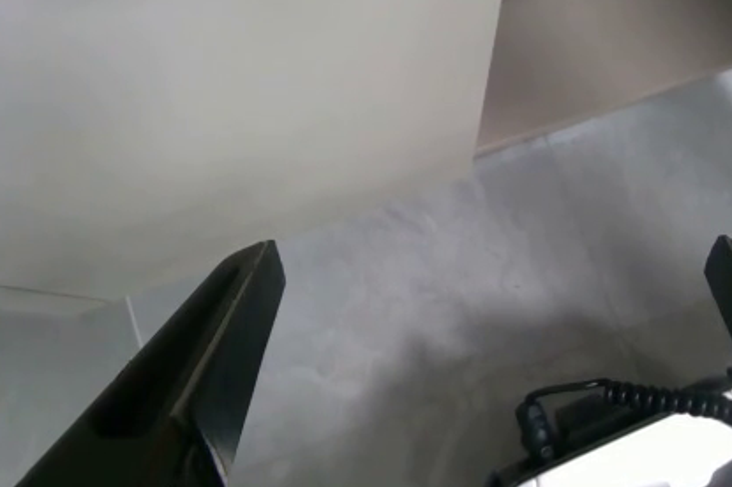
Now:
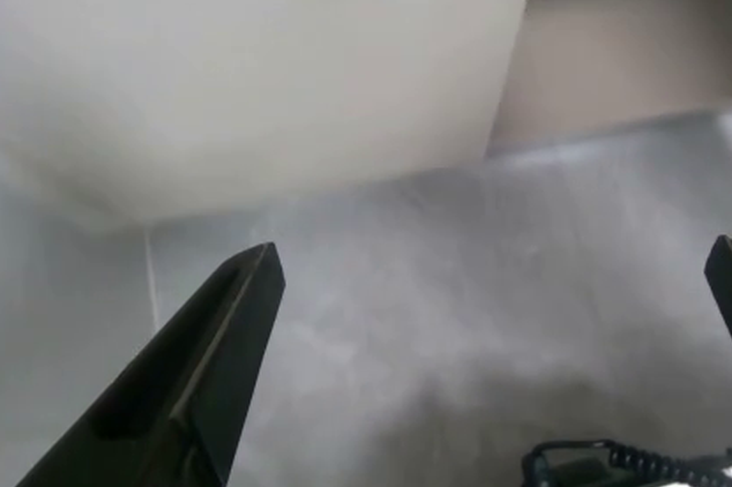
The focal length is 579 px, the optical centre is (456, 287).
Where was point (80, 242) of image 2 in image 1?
[61, 332]
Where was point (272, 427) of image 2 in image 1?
[295, 476]
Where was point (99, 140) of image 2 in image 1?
[54, 242]
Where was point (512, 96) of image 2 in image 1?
[493, 91]
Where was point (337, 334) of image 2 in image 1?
[346, 371]
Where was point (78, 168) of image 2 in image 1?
[40, 268]
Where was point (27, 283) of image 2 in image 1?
[12, 399]
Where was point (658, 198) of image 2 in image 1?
[663, 175]
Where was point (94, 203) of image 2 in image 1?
[68, 289]
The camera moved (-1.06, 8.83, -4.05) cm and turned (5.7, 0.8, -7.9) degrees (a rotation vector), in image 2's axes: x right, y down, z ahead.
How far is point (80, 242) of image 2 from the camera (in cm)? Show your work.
In image 1: (61, 332)
Lens distortion: small
Corrected for the turn = (61, 332) rotated by (-5.7, -0.8, 7.9) degrees = (39, 334)
Shift in y = 334 - 242 = 92 px
Pixels from centre = 334 - 287 = 47 px
Depth = (focal length × move down - pixels from centre × move ahead) / shift = (579 × 8.83 - 47 × (-4.05)) / 92 = (5112.57 - (-190.35)) / 92 = 5302.92 / 92 = 57.6 cm
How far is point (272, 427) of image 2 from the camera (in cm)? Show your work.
In image 1: (295, 476)
Lens distortion: small
Corrected for the turn = (295, 476) rotated by (-5.7, -0.8, 7.9) degrees = (251, 517)
Shift in y = 517 - 427 = 90 px
Pixels from centre = 517 - 287 = 230 px
Depth = (focal length × move down - pixels from centre × move ahead) / shift = (579 × 8.83 - 230 × (-4.05)) / 90 = (5112.57 - (-931.5)) / 90 = 6044.07 / 90 = 67.2 cm
